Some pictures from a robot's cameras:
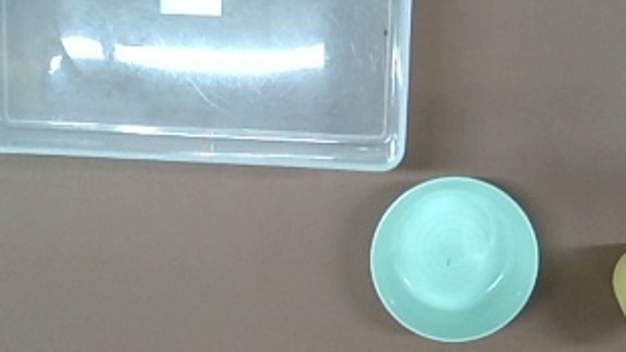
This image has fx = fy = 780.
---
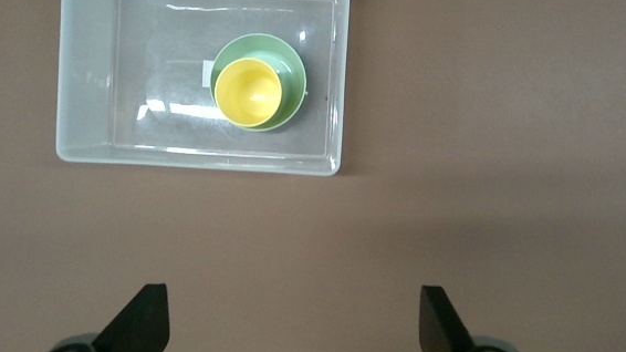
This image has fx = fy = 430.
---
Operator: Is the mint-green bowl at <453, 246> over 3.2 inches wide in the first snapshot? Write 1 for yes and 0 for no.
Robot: 1
